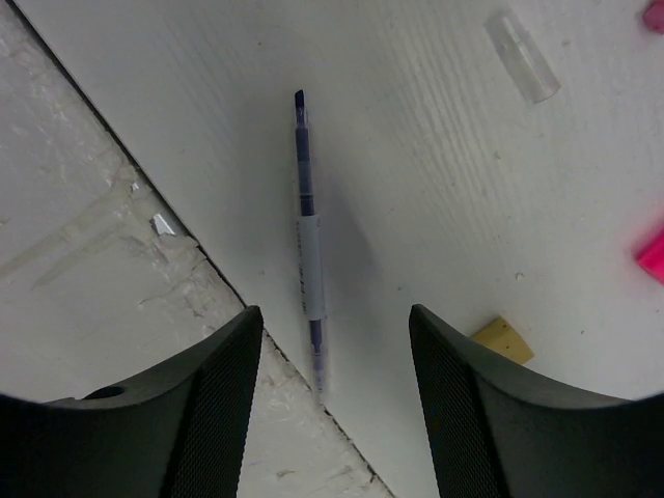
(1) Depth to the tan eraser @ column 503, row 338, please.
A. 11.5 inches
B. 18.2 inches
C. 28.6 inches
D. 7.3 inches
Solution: D
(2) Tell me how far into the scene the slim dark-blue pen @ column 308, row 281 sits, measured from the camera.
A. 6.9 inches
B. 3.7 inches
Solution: A
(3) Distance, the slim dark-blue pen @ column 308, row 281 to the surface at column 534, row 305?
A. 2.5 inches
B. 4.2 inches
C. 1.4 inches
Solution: B
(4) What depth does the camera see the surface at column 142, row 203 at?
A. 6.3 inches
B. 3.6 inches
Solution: A
